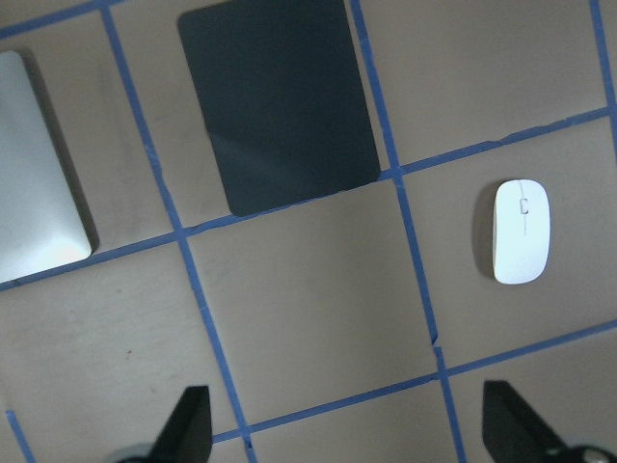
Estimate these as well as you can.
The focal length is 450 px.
<question>Measure how far point (186,36) and point (186,196) are from each other. (in cm) Answer in a sentence.</question>
<answer>It comes to 15.8 centimetres.</answer>
<question>Estimate how far from the lens point (186,36) is. (in cm) Tell me briefly.</question>
<answer>About 43.9 centimetres.</answer>
<question>How distant is point (56,217) from point (228,198)? (in cm) Tell me briefly.</question>
<answer>Around 17.7 centimetres.</answer>
<question>Camera-to-point (228,198) range? (in cm) Tell me briefly.</question>
<answer>47.0 centimetres.</answer>
<question>How much distance separates the camera from point (185,95)? (in cm) Tell me briefly.</question>
<answer>Estimated at 44.9 centimetres.</answer>
